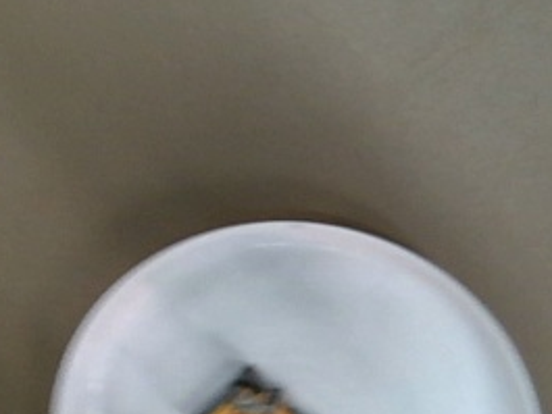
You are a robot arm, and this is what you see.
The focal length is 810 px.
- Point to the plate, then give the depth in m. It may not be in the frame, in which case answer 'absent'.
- (x=413, y=352), 0.310 meters
